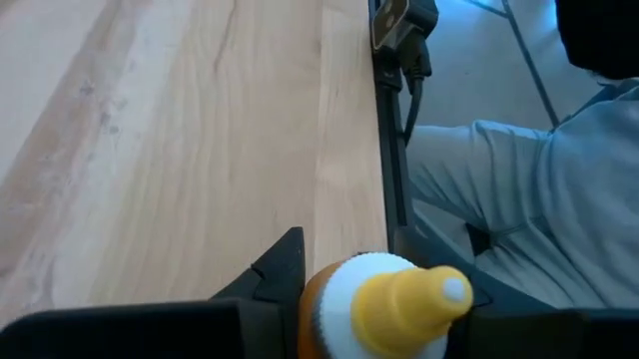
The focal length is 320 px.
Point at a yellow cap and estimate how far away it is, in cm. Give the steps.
Pixel: (409, 302)
Edge pixels: (351, 323), (471, 301)
Size in pixels = √((471 − 351)² + (323 − 301)²) = 122 px
Actual size ≈ 2.3 cm
Depth = focal length × actual size / size in pixels = 320 × 2.3 / 122 = 6.0 cm
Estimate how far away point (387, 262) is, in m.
0.075
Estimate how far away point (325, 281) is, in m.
0.074
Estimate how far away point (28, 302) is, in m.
0.122
